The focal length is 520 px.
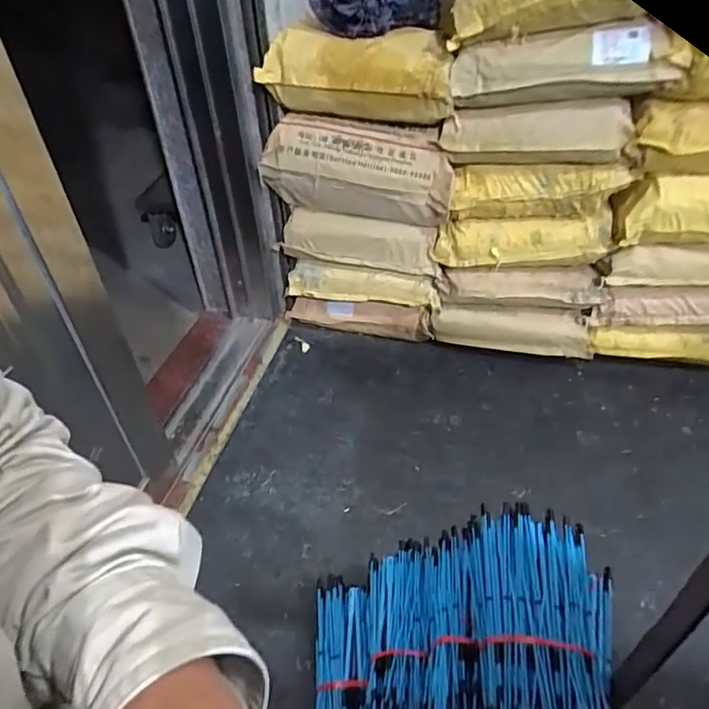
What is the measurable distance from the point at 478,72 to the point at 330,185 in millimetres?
409

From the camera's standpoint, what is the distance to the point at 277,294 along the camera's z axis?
5.102 ft

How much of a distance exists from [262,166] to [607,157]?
2.570ft

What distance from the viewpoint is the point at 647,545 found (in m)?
1.026

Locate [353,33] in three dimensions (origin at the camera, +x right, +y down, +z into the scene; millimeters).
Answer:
(-3, -702, 1151)

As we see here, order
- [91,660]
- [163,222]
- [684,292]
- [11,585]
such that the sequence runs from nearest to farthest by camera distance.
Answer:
[91,660] → [11,585] → [684,292] → [163,222]

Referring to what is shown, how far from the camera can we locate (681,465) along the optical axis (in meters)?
1.163

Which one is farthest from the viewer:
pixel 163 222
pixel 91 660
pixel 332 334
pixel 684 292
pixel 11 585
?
pixel 163 222

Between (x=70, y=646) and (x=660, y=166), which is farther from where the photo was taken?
(x=660, y=166)

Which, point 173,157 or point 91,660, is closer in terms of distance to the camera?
point 91,660

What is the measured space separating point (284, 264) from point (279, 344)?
0.736 feet

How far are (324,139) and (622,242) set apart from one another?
712 mm

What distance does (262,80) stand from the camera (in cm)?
115.7

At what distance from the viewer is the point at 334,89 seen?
3.801 feet

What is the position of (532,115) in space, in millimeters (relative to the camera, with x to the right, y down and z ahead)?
(370, -495, 1093)

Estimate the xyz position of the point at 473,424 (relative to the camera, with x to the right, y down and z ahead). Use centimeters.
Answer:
(28.3, 16.5, 124.0)

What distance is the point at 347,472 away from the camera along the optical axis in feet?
3.803

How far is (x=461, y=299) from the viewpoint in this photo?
1.362 metres

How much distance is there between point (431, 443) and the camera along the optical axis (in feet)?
3.967

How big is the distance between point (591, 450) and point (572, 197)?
56.5 cm

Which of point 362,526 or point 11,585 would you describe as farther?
point 362,526

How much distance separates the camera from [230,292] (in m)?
1.566

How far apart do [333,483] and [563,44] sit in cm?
100.3
